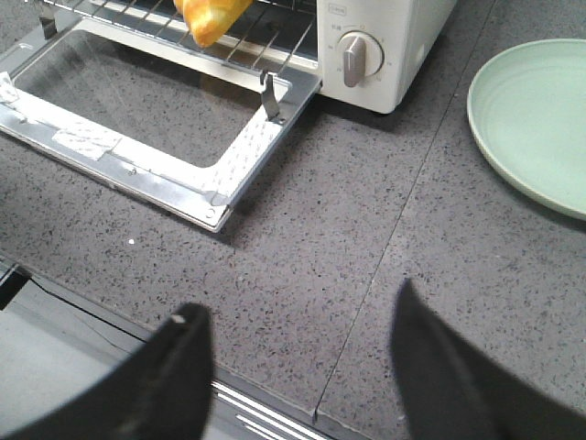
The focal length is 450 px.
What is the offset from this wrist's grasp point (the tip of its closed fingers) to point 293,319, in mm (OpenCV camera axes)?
(-1, 42, 186)

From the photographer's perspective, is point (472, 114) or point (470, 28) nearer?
point (472, 114)

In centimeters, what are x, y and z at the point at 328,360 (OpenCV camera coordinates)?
(2.4, 9.6, 28.7)

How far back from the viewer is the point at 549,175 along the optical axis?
348mm

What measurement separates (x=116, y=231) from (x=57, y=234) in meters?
0.05

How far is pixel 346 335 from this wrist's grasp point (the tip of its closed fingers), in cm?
18.9

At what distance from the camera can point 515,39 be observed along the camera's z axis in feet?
1.48

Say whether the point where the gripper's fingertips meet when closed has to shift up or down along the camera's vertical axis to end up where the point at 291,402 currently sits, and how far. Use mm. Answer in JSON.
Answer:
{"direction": "down", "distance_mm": 85}

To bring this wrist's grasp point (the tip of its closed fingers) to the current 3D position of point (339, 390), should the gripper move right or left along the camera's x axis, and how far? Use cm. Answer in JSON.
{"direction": "right", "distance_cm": 2.7}

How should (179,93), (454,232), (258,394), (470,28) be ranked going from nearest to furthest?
(258,394) → (454,232) → (179,93) → (470,28)

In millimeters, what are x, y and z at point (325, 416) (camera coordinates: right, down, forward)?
(21, 123, 270)

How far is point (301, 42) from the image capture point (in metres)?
0.40

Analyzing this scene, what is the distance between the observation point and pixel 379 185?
1.184 ft

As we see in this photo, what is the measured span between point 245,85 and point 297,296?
0.18m

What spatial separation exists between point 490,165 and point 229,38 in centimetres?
25.1

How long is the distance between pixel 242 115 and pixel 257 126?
0.07 m

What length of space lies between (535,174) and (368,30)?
0.17 metres

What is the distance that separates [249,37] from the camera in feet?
1.34

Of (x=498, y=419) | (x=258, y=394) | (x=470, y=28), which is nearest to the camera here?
(x=498, y=419)

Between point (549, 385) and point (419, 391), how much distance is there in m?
0.23

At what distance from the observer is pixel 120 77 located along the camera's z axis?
0.45 m

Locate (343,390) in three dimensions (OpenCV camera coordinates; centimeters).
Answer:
(3.3, 11.0, 27.6)

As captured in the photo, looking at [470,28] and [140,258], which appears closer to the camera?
[140,258]

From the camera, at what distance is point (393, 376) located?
279mm

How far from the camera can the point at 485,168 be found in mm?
365

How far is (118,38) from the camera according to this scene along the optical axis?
0.42 meters
